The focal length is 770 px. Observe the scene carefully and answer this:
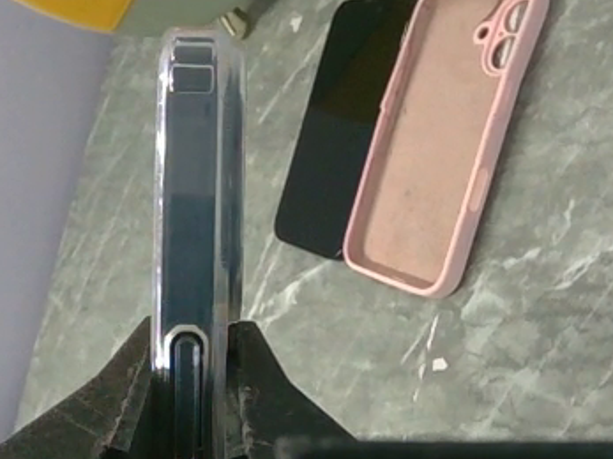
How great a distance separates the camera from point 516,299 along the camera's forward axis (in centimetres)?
33.1

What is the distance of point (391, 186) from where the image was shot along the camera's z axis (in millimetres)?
399

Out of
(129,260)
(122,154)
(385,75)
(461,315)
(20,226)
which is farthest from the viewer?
(20,226)

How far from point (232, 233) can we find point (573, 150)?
0.817 feet

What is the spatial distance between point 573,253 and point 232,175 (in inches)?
9.30

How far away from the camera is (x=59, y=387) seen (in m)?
0.69

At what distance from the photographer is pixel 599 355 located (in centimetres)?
29.7

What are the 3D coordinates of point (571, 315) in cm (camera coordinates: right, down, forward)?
(10.3, 3.4, 31.0)

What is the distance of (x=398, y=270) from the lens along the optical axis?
38.4cm

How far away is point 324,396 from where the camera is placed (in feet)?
1.34

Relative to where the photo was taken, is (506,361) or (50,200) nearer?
(506,361)

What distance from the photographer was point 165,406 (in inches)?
4.17

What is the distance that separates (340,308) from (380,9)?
16.6 centimetres

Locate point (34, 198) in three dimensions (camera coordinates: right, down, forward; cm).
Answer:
(-27.8, -3.1, 75.9)

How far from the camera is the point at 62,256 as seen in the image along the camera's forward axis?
750 mm

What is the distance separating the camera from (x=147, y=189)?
0.63m

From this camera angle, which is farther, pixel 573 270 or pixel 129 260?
pixel 129 260

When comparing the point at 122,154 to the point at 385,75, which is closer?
the point at 385,75

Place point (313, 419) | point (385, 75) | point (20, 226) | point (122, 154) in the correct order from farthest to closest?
point (20, 226) > point (122, 154) > point (385, 75) > point (313, 419)

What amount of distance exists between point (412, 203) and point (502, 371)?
3.79 inches

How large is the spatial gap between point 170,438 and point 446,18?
0.33 m

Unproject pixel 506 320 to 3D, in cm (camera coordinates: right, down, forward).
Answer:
(8.3, 3.9, 33.3)

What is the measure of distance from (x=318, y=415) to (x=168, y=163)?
0.133 feet
